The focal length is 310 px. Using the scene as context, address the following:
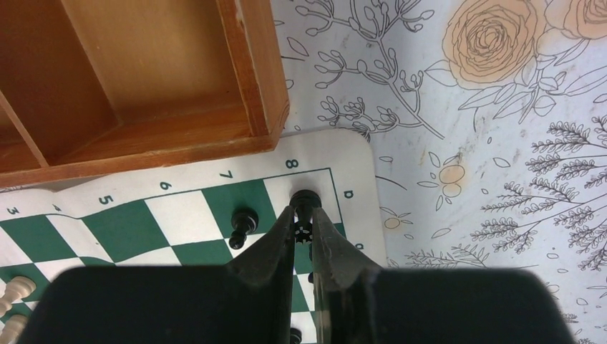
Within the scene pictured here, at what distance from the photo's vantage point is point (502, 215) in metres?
0.170

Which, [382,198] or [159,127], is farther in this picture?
[382,198]

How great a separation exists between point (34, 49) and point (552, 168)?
235 mm

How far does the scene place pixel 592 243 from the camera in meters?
0.175

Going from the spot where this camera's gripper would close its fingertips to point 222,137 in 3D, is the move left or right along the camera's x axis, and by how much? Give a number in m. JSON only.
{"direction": "left", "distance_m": 0.029}

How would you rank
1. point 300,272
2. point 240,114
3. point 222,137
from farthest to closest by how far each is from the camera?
1. point 300,272
2. point 240,114
3. point 222,137

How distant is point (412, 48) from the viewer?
5.20 inches

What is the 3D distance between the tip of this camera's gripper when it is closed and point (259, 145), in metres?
0.054

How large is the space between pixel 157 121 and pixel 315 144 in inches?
3.02

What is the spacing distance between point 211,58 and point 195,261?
0.131 m

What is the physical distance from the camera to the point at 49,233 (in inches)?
7.87

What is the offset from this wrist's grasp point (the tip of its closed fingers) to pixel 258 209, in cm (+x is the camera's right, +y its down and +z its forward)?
(-2.7, 0.1, 2.8)

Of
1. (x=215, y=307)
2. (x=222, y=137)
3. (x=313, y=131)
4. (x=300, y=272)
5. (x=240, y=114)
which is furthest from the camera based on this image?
(x=300, y=272)

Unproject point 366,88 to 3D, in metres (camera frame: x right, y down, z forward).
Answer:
(0.027, -0.040, 0.142)

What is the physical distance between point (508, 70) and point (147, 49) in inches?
6.26

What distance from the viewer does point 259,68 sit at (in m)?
0.099

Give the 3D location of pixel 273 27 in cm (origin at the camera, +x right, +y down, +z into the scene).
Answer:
(-1.4, -6.2, 13.0)

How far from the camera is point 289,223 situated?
4.59 inches

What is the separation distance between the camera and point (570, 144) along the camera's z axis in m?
0.148

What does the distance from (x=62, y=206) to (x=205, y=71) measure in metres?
0.123

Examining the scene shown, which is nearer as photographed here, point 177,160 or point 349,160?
point 177,160

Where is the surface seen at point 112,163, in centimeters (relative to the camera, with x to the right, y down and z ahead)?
(-7.2, -0.4, 11.4)

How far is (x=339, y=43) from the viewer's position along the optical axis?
5.24 inches

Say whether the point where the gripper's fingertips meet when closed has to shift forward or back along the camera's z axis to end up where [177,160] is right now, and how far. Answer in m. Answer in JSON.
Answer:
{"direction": "back", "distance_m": 0.038}

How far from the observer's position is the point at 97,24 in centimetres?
13.2

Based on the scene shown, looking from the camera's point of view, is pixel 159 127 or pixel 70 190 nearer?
pixel 159 127

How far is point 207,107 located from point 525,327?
143 millimetres
